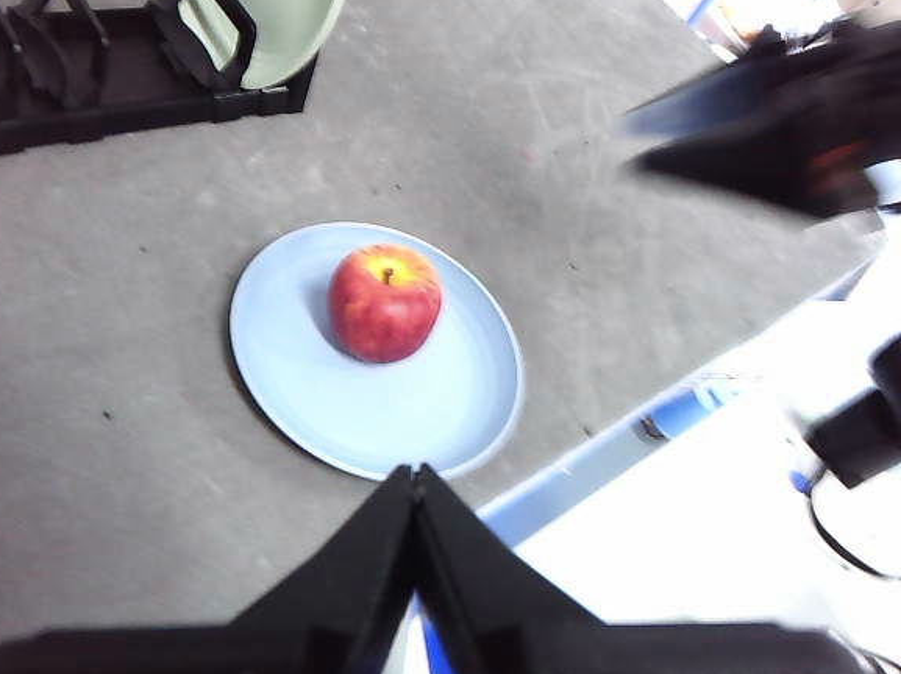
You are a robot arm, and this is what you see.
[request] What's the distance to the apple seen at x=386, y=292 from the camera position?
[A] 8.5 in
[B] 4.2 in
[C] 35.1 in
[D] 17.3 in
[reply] D
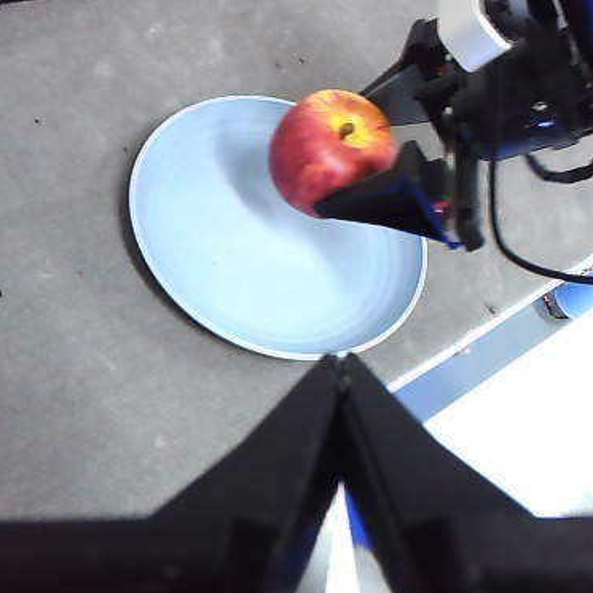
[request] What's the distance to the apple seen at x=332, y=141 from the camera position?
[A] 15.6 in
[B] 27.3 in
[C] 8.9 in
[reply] A
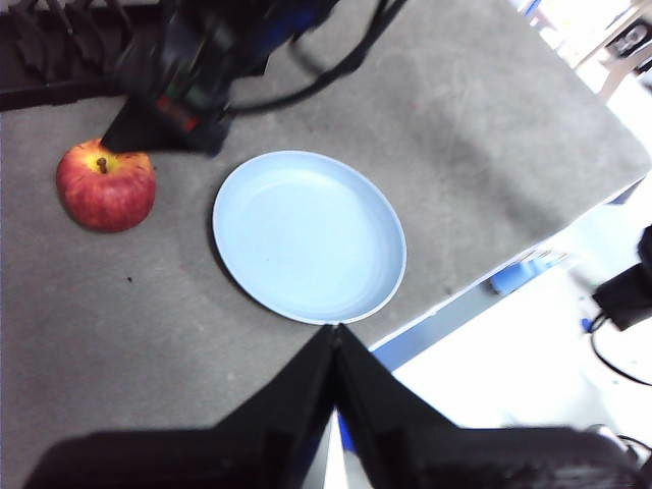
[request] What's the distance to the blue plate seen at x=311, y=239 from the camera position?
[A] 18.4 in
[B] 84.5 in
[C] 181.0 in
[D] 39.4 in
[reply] A
